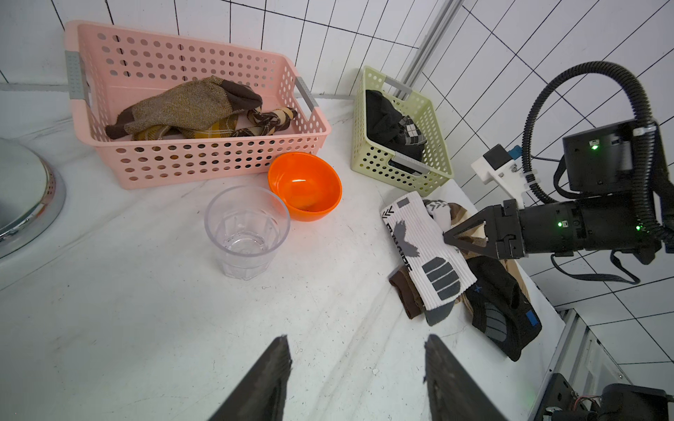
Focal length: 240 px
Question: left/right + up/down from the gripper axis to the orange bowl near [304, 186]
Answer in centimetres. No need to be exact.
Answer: left: 7 centimetres / down: 6 centimetres

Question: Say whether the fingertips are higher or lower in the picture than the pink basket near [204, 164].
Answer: lower

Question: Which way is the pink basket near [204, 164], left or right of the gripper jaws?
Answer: left

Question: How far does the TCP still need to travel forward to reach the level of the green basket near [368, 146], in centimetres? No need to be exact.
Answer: ~38 centimetres

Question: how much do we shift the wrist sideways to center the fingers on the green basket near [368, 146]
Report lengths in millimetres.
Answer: right: 37 millimetres

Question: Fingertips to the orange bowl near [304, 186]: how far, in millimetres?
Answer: ~319 millimetres

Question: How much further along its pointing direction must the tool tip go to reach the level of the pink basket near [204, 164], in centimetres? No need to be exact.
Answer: ~25 centimetres

